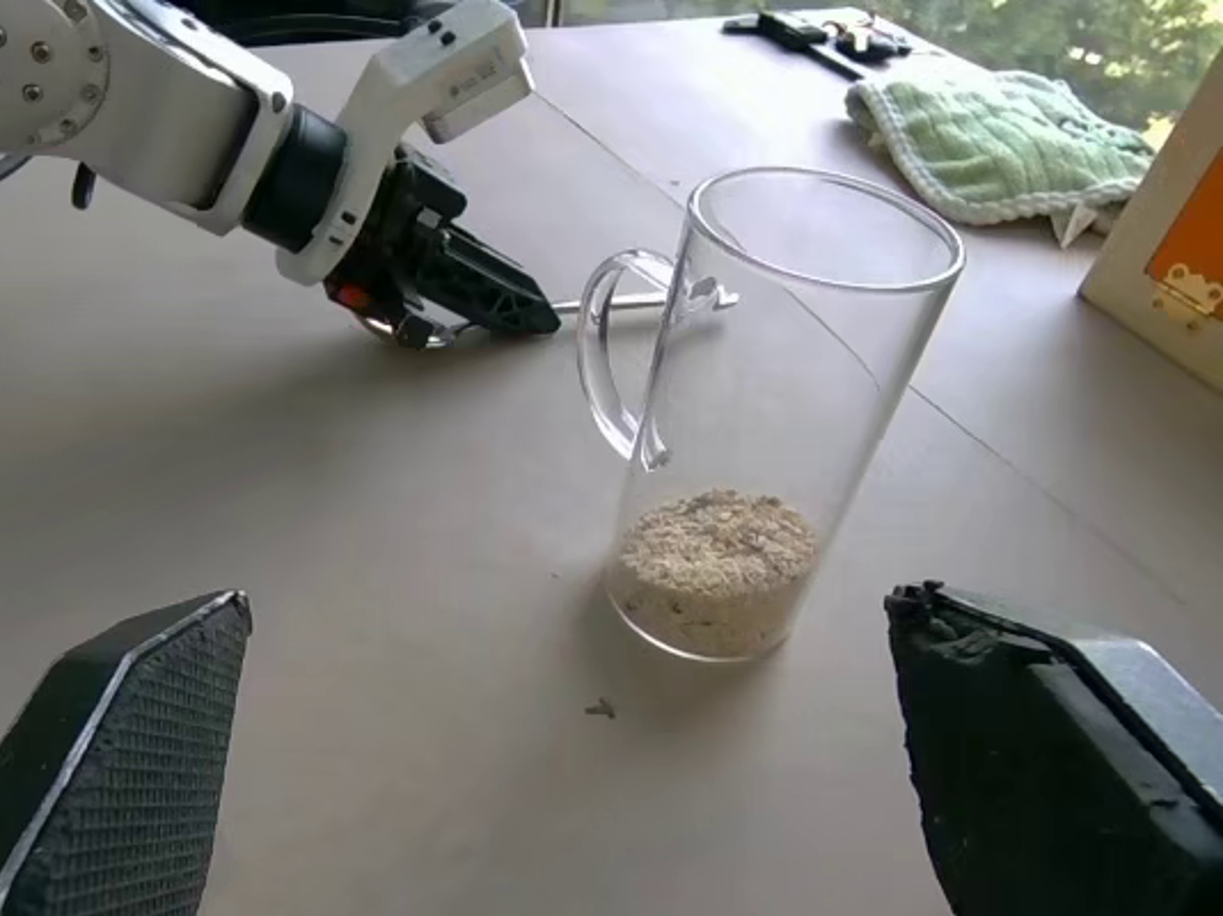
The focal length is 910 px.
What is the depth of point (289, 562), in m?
0.293
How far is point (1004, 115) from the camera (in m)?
0.527
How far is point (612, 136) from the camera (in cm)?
55.0
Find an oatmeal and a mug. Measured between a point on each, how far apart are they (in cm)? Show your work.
Oatmeal: pixel (715, 546), depth ~ 25.1 cm
Mug: pixel (768, 413), depth ~ 21.6 cm
Gap in the image plane ~ 3.2 cm
Depth gap = 25.1 - 21.6 = 3.5 cm
Total distance = sqrt(gap in the image plane**2 + depth gap**2) = sqrt(3.2**2 + 3.5**2) = 4.7 cm
